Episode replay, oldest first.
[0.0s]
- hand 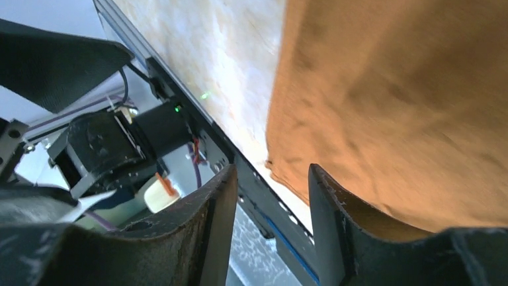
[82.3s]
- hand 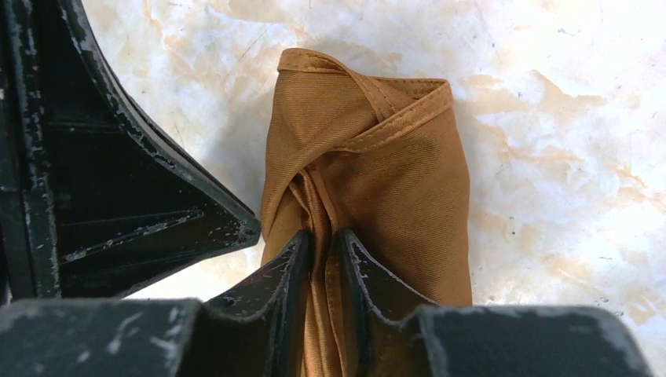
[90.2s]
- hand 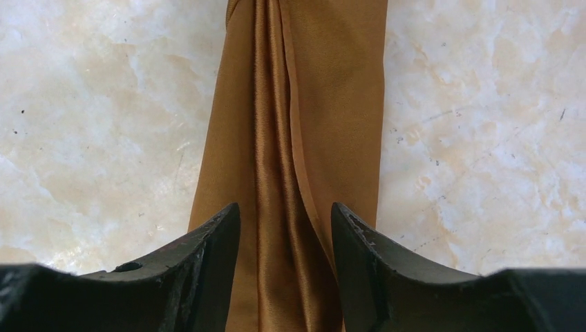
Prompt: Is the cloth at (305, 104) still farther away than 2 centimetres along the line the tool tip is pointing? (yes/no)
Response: Yes

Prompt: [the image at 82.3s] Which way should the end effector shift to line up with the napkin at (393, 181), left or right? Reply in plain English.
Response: That's right.

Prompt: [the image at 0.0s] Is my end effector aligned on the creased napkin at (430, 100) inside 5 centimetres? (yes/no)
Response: No

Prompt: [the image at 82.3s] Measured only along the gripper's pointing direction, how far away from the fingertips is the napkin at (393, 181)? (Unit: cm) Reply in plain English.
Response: The napkin at (393, 181): 0.6 centimetres.

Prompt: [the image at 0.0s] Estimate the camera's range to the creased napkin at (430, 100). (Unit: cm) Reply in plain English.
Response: Around 12.0 centimetres.

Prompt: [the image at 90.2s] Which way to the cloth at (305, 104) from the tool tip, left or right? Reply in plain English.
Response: Right, no doubt.

